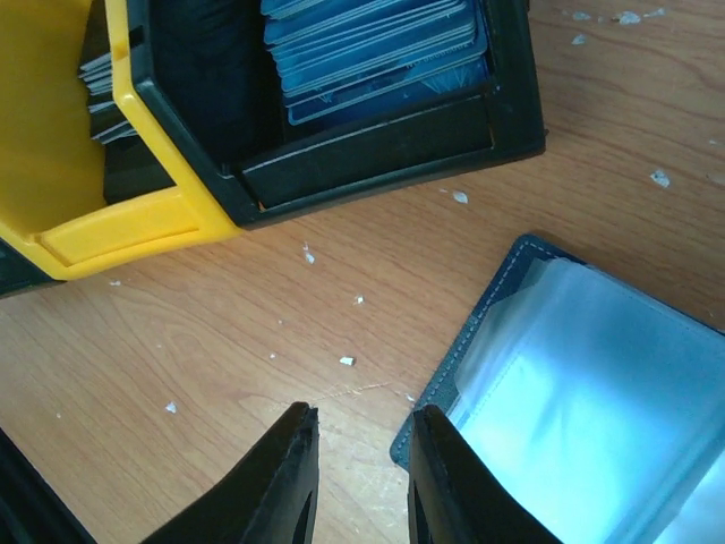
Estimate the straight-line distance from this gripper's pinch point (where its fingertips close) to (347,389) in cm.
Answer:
9.9

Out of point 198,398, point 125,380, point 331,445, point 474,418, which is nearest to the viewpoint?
point 474,418

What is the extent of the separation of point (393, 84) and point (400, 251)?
6.8cm

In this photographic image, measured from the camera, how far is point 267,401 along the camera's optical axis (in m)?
0.21

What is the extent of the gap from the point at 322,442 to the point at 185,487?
88 mm

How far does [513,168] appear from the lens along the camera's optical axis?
0.17m

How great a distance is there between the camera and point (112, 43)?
15.1 cm

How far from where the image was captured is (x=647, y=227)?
5.91 inches

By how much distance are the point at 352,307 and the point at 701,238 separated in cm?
12.9

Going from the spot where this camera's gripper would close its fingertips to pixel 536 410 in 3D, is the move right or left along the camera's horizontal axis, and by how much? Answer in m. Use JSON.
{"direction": "right", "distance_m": 0.056}

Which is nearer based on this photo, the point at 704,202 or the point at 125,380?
the point at 704,202

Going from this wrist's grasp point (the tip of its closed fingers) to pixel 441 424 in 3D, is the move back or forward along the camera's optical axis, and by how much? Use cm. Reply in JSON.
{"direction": "back", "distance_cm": 1.8}

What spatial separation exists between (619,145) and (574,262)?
47 mm

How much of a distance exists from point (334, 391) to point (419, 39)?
149mm

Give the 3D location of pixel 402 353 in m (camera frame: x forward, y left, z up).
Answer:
(0.183, -0.017, -0.034)

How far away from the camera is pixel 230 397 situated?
218 millimetres

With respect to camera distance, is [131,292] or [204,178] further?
[131,292]

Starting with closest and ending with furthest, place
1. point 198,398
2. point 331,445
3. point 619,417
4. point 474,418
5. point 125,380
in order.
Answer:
point 619,417
point 474,418
point 331,445
point 198,398
point 125,380

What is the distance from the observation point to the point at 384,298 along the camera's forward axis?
18.8 centimetres

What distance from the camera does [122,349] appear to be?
0.25 meters

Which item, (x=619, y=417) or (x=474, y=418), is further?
(x=474, y=418)

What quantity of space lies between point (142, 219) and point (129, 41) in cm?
7.1

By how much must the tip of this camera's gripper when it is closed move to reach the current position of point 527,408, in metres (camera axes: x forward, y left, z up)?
(0.052, -0.054, -0.014)

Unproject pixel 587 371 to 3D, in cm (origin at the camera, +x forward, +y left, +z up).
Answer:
(14.0, -7.1, -3.2)

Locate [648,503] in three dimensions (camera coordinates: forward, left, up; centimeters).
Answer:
(13.2, -8.6, -7.0)

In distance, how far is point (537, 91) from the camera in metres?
0.13

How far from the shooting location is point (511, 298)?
153 millimetres
